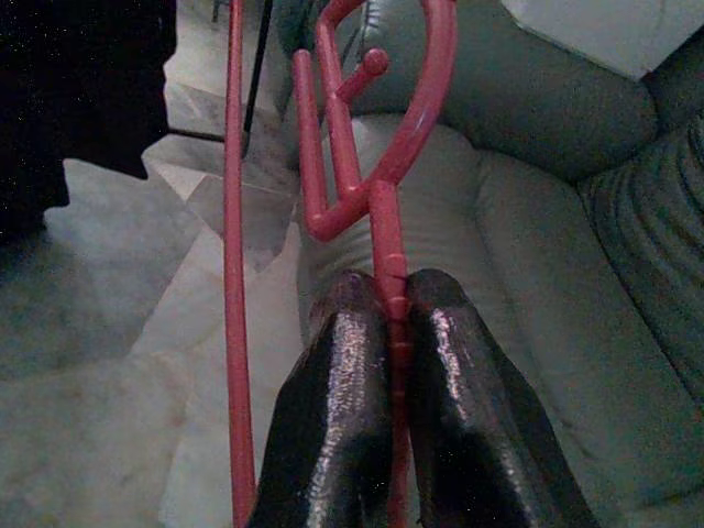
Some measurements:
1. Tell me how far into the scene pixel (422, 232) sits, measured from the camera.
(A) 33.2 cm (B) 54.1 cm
(B)
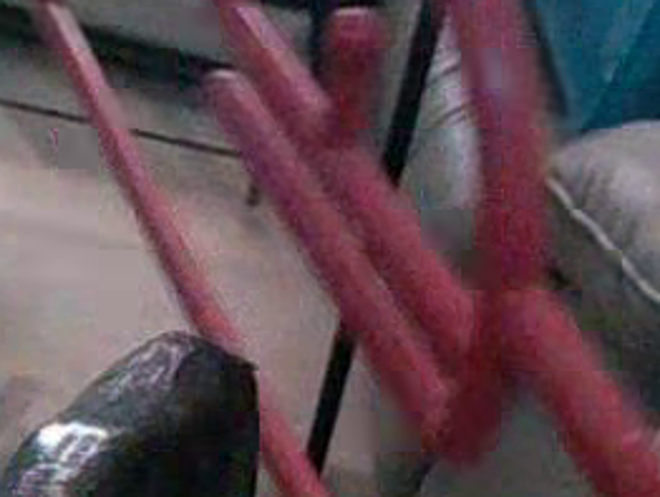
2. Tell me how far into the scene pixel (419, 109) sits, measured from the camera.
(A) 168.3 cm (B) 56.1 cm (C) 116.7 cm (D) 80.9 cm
(D)
